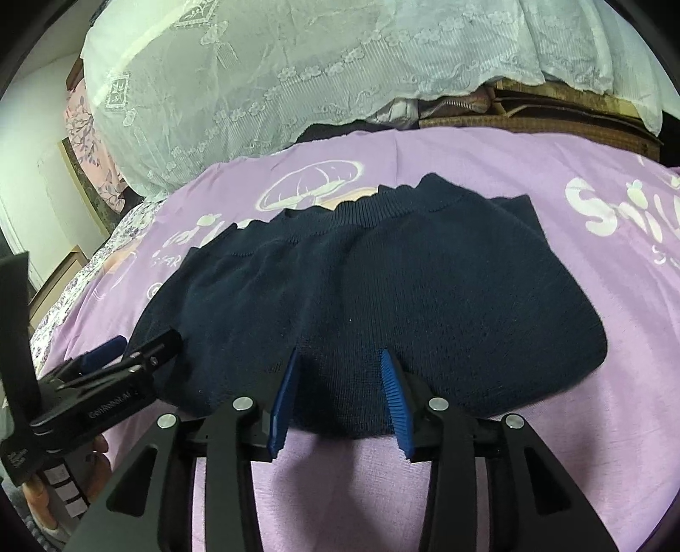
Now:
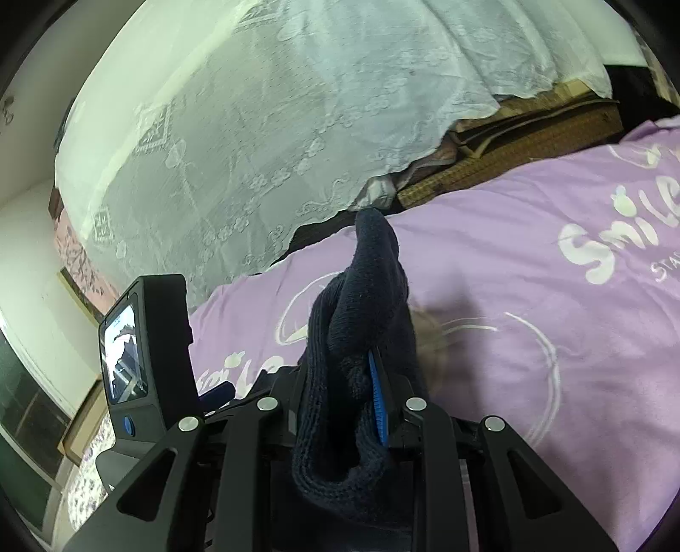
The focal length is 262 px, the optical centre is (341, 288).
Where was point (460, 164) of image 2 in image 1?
[489, 116]
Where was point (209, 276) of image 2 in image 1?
[209, 154]
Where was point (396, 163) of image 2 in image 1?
[427, 91]
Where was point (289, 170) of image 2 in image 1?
[320, 69]
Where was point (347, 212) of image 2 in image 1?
[363, 122]
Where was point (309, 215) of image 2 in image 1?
[325, 115]
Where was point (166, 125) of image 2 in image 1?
[213, 5]
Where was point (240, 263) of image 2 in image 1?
[244, 146]
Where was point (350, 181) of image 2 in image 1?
[377, 94]
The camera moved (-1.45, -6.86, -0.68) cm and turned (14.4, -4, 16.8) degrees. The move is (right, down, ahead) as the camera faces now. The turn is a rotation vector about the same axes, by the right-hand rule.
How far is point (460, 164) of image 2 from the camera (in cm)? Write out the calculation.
Same point in image 1: (489, 116)
Lens distortion: too large to triangulate
Estimated depth ≈ 47.2 cm
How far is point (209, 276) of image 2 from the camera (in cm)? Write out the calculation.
Same point in image 1: (209, 154)
Lens distortion: too large to triangulate
Estimated depth ≈ 74.5 cm
